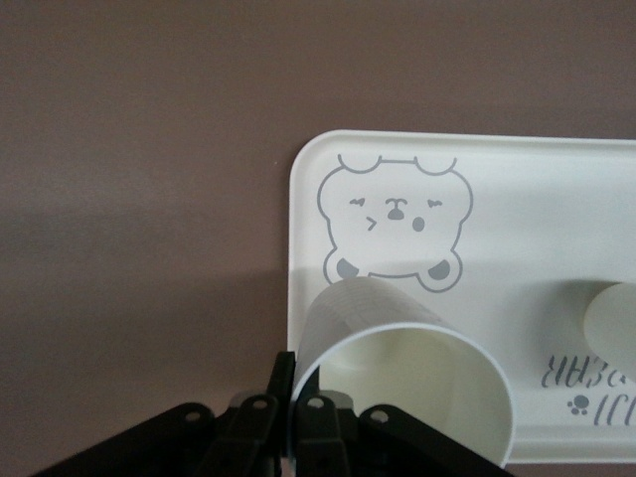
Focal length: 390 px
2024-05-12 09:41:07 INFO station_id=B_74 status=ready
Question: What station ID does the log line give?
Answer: B_74

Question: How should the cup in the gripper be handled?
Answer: Grip the rim gently, without squeezing hard.

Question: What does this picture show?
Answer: A black gripper holds a white cup by its rim over a white tray with a bear drawing, on a brown surface, with another white object at the right edge.

Question: how far is the surface at (315, 315) from the printed bear at (395, 222) in real life
A rough figure will do.
Answer: ~0.10 m

Question: Distance of the surface at (307, 89) from camera < 0.6 m? (yes/no)
Answer: Yes

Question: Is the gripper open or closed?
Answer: It is closed on the wall of the cup.

Question: Find the distance between the printed bear at (395, 222) and the camera. A rough figure will do.
Answer: 0.26 m or so.

